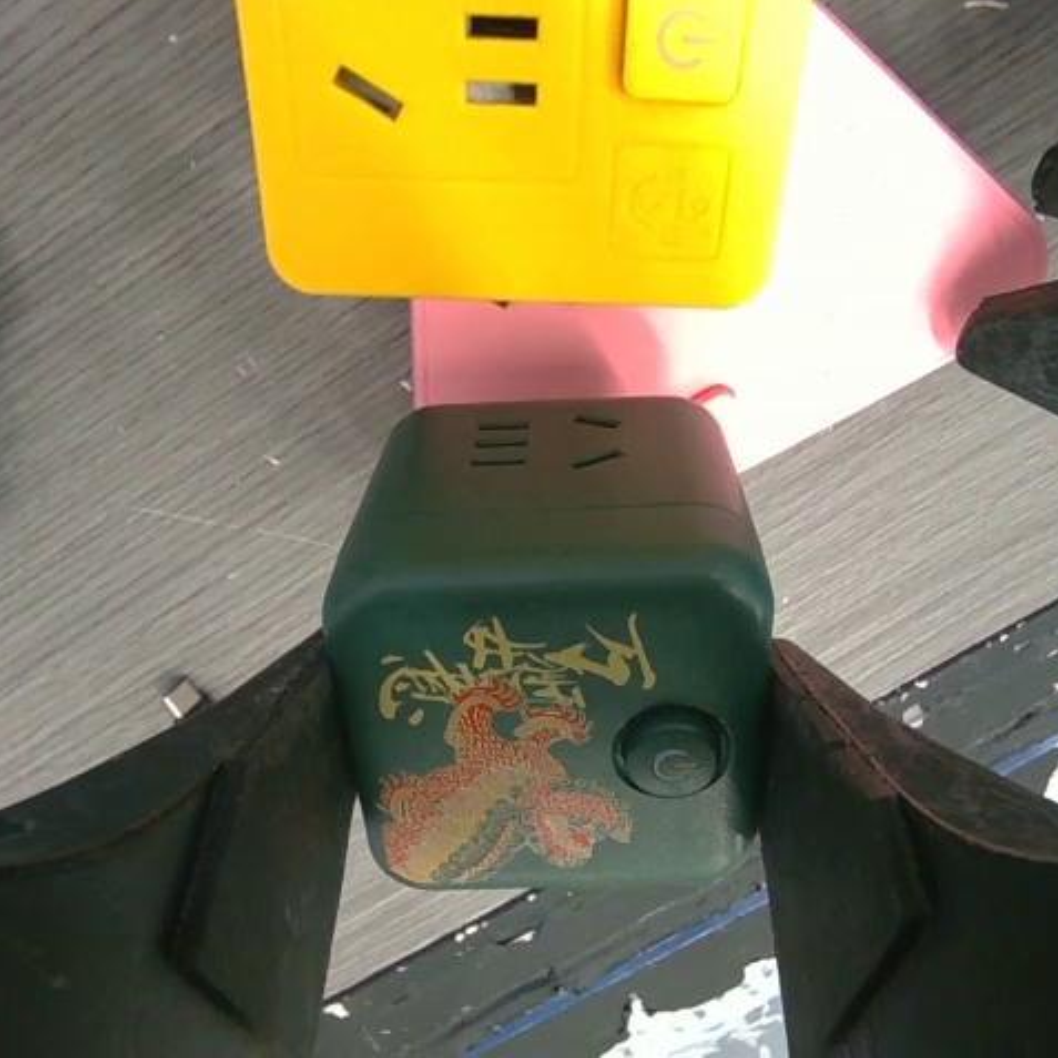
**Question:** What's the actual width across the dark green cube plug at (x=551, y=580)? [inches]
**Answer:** 2in

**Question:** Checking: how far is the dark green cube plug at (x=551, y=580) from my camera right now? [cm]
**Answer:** 11cm

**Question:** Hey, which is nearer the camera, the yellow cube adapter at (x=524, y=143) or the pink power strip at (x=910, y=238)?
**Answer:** the yellow cube adapter

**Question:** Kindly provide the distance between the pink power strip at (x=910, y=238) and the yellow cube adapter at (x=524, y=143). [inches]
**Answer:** 4in

